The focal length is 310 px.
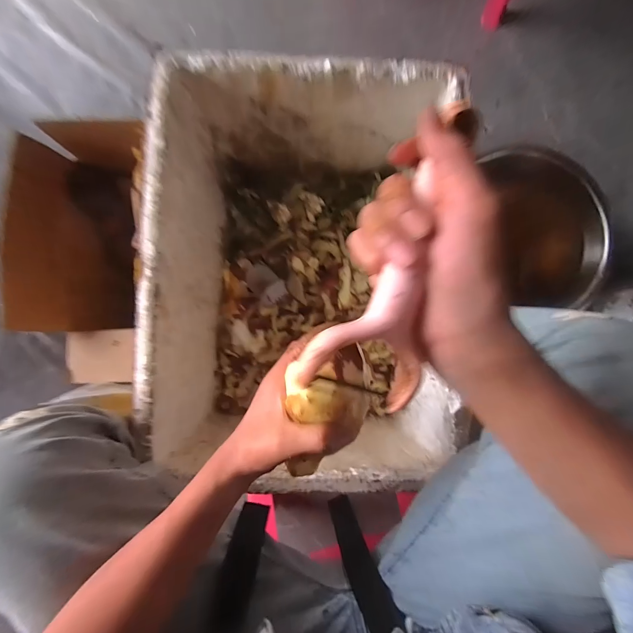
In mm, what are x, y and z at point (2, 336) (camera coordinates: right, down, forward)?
(-725, 45, 710)

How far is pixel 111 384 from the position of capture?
0.50 m

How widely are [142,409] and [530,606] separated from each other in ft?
1.44

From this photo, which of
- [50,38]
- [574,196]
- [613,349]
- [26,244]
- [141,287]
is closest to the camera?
[613,349]

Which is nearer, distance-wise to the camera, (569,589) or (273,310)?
(569,589)

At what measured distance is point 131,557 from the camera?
0.22 metres

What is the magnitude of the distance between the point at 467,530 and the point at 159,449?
37.1 centimetres

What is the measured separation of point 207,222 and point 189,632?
22.17 inches

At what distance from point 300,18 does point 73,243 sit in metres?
0.82

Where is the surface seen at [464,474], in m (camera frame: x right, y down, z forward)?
(0.147, 0.156, 0.304)

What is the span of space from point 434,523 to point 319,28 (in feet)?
3.70

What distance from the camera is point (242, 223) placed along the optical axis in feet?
2.28

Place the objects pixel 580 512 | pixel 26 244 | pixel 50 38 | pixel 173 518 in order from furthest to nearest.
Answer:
1. pixel 50 38
2. pixel 26 244
3. pixel 173 518
4. pixel 580 512

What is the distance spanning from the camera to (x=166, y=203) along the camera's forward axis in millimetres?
421

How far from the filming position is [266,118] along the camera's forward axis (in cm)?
52.0

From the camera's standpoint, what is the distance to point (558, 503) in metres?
0.20

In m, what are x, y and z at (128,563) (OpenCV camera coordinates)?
(-0.136, 0.179, 0.222)

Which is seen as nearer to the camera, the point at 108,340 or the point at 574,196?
the point at 108,340

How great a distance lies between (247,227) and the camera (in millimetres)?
693

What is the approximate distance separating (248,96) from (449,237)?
46.8 cm

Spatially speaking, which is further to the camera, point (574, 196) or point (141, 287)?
point (574, 196)

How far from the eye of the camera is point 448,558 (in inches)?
11.56

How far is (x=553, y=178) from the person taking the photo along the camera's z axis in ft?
2.15
